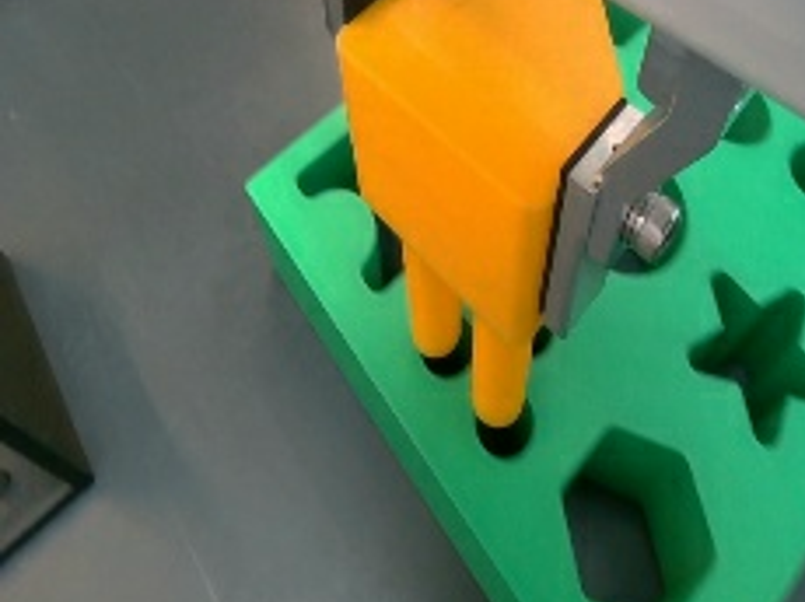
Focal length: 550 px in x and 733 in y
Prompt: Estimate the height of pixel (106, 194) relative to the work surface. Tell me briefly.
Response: It's 0.0 centimeters up.

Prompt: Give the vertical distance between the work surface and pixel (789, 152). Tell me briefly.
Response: Its height is 4.8 centimeters.

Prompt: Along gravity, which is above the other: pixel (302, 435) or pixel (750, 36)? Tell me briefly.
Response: Pixel (750, 36) is higher.

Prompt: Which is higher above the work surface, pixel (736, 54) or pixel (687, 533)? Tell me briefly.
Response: It's pixel (736, 54).

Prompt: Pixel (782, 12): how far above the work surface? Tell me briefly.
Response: It's 19.8 centimeters up.

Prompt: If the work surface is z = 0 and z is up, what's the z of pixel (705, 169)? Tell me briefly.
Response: Its height is 4.8 centimeters.

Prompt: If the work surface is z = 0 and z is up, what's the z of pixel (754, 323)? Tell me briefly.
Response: Its height is 3.5 centimeters.

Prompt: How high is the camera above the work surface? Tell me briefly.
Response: It's 24.1 centimeters up.

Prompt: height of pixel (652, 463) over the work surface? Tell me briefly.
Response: Its height is 3.5 centimeters.

